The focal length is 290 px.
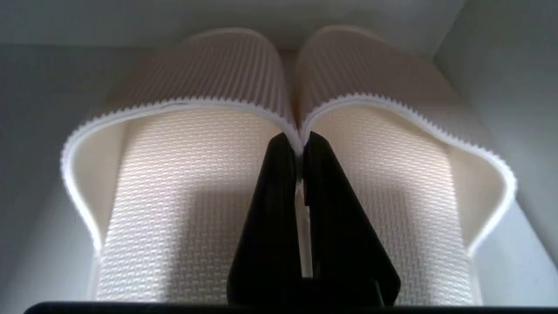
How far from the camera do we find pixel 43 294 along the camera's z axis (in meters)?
0.17

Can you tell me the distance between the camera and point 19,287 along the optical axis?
17.3cm

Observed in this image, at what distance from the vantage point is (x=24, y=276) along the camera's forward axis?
0.18 meters

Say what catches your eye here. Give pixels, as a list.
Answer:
- white slippers [175, 201]

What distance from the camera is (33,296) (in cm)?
17.4
